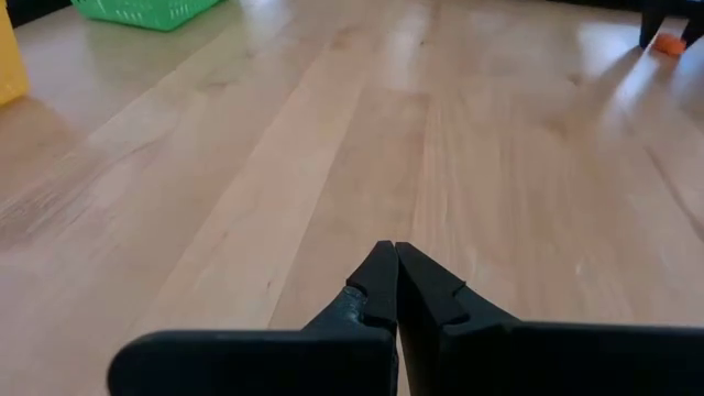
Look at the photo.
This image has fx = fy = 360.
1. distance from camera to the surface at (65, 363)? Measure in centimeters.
12cm
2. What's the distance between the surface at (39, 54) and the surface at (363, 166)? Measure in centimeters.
26cm
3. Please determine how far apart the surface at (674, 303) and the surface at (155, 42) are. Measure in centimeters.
37cm
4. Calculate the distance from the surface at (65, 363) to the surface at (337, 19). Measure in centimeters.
34cm
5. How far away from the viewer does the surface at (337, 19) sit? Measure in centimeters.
35cm
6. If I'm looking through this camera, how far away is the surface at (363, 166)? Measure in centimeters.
20cm
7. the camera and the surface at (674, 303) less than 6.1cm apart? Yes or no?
no
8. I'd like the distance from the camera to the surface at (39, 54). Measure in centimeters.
26cm
